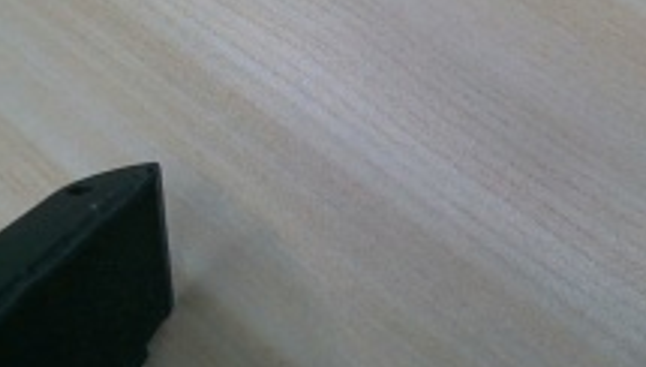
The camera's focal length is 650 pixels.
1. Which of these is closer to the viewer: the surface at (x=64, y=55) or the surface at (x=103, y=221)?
The surface at (x=103, y=221)
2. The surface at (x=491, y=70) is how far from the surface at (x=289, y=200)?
4.2 cm
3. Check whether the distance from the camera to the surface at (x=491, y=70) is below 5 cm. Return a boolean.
False
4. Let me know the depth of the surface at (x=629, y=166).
10.3 cm
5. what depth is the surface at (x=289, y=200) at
10.9 cm
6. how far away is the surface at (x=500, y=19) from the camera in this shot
11.7 cm
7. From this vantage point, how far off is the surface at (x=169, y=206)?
11.2 cm
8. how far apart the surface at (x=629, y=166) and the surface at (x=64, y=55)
10.3 cm
